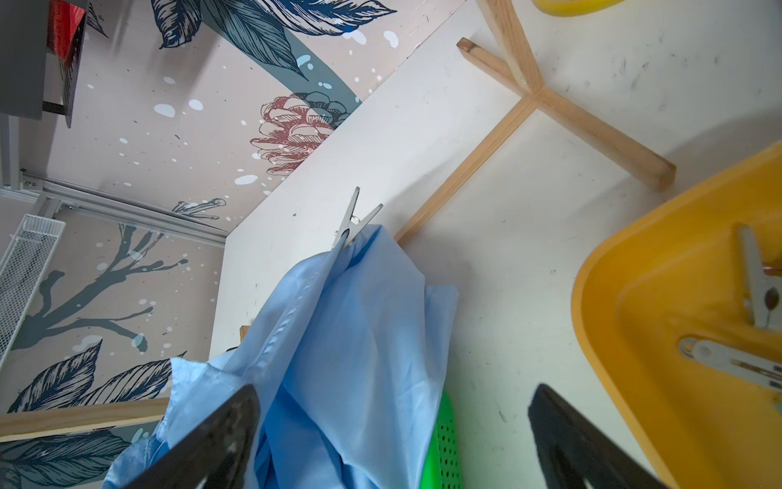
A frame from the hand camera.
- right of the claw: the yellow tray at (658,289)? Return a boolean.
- true
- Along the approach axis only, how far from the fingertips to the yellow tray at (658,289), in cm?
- ~9.1 cm
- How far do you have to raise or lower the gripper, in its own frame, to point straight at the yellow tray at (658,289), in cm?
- 2.2 cm down
